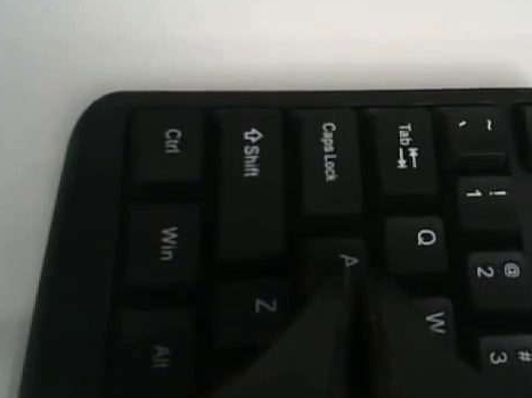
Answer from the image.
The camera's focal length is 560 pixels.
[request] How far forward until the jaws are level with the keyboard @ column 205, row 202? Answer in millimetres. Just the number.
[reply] 20
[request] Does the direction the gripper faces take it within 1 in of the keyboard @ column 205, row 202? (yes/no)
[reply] no
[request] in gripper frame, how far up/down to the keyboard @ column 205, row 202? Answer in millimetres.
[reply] up: 23
